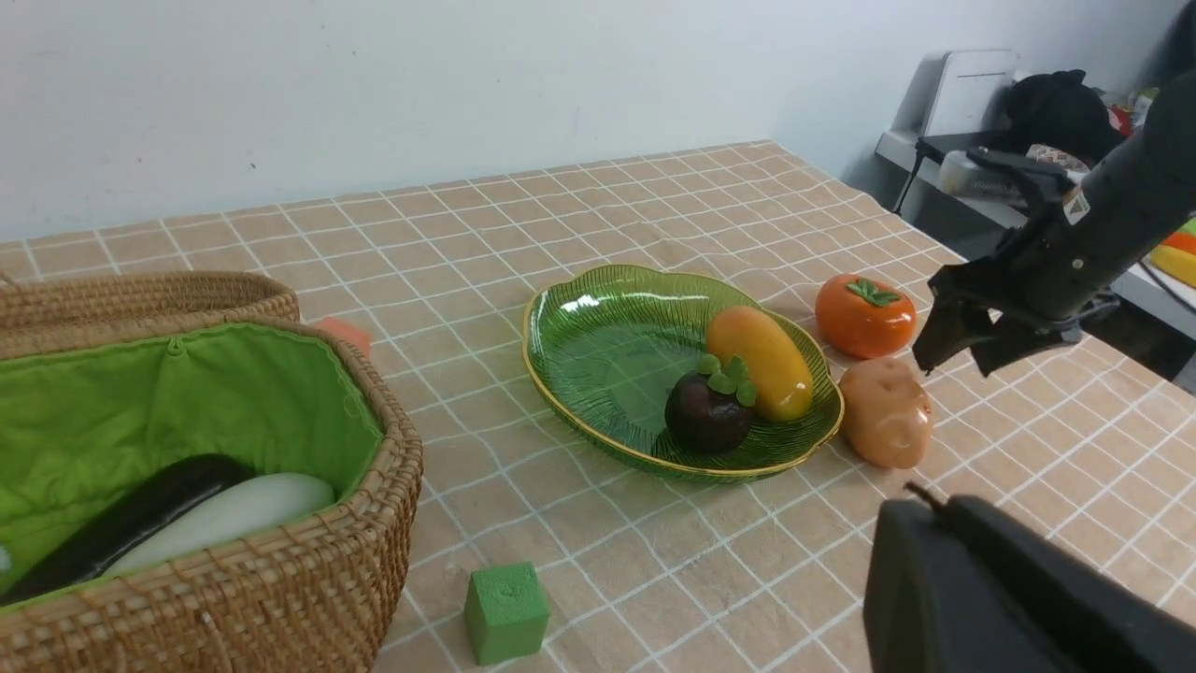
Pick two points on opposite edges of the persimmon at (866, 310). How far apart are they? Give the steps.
Physical size ≈ 7.1 cm
Opposite edges: (852, 356), (876, 281)
Size in pixels = √((876 − 852)² + (356 − 281)²) = 79 px
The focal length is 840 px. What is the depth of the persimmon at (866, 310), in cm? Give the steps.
Depth = focal length × physical size ÷ size in pixels = 840 × 7.1 ÷ 79 = 75.5 cm
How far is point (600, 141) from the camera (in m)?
0.99
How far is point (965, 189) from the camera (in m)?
0.54
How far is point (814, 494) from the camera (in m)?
0.63
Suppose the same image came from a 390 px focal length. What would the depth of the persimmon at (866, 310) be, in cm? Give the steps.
Depth = focal length × physical size ÷ size in pixels = 390 × 7.1 ÷ 79 = 35.1 cm
